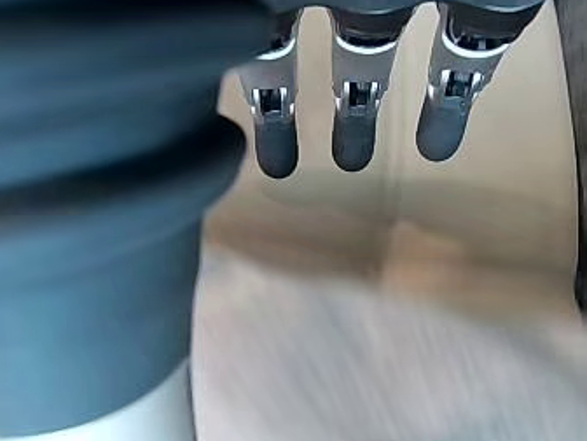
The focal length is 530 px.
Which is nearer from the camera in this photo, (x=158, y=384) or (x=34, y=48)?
(x=34, y=48)

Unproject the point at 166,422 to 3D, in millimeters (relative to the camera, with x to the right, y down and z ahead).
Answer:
(-16, 26, 70)

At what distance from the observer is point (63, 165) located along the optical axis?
0.051 meters

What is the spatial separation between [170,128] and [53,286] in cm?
2.0

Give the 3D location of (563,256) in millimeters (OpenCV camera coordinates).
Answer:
(173, 23, 331)

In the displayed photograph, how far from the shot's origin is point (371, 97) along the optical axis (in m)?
0.167

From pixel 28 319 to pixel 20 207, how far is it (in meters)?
0.012

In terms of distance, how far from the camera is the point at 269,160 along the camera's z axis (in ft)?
0.568

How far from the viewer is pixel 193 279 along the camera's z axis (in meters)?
0.068

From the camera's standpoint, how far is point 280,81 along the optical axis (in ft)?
0.498

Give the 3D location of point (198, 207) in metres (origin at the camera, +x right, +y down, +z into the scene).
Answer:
(-0.011, -0.001, 0.061)

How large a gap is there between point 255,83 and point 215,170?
0.097m

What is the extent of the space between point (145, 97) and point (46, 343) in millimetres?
28

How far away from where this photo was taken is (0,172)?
0.163 ft

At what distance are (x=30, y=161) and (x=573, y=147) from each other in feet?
1.200

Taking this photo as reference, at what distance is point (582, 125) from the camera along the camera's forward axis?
340 millimetres

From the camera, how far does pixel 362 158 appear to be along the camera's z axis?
0.192 meters

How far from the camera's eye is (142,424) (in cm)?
6.7

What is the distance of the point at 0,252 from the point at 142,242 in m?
0.013
